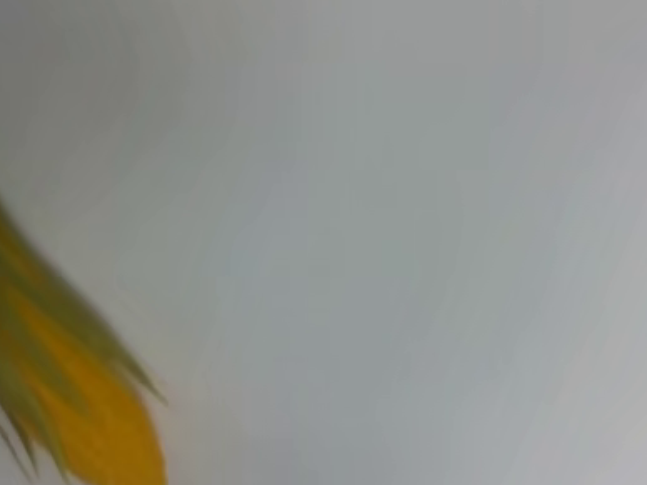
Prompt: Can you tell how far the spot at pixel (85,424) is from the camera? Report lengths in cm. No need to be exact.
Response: 40 cm, roughly.

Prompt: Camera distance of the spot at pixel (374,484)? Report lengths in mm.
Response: I'd estimate 425 mm.

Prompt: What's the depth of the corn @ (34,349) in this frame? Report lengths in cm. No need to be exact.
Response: Roughly 40 cm from the viewpoint.

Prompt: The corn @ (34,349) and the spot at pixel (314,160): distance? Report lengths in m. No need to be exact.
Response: Best guess: 0.14 m.

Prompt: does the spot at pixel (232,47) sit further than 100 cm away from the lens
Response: no

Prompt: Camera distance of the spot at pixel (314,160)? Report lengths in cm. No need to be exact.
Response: I'd say 44 cm.

